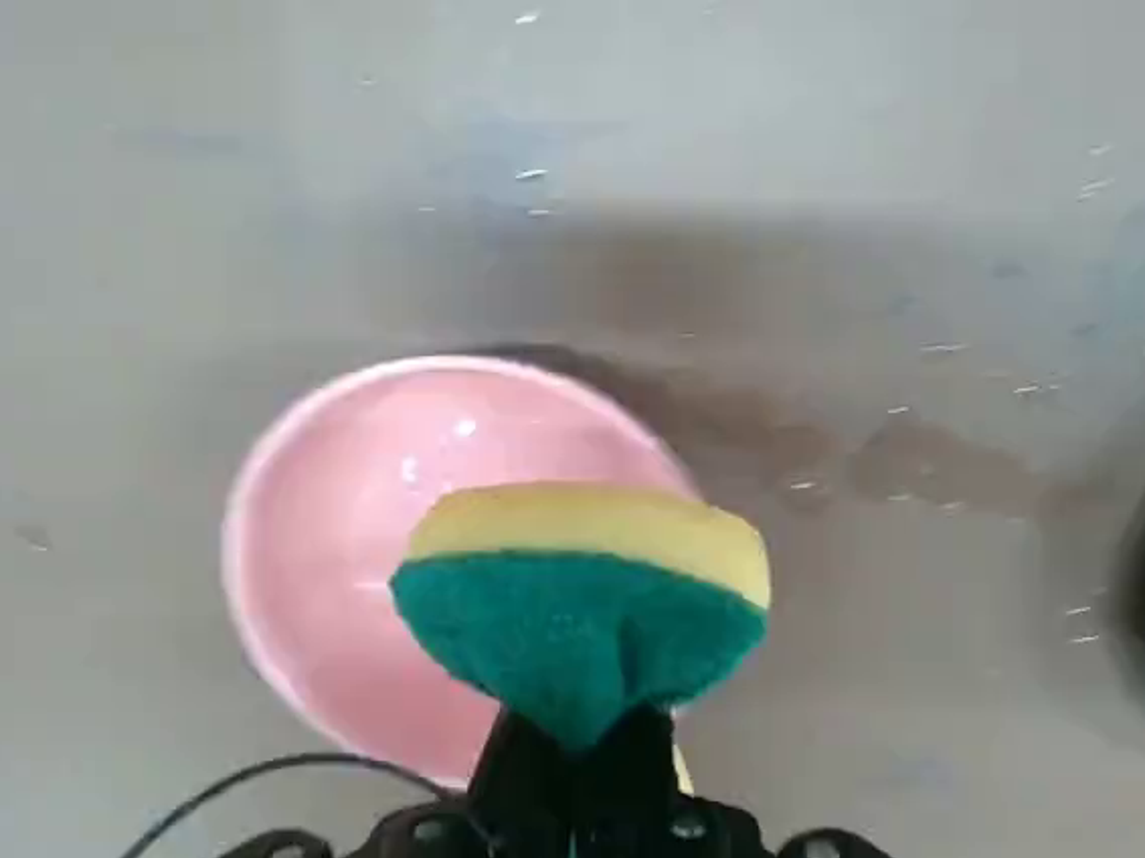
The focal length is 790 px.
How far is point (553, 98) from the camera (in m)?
0.217
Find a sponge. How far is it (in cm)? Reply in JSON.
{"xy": [583, 602], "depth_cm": 13.3}
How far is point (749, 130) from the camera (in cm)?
21.9
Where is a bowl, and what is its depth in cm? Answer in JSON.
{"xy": [367, 547], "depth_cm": 24.8}
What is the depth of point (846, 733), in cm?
29.6
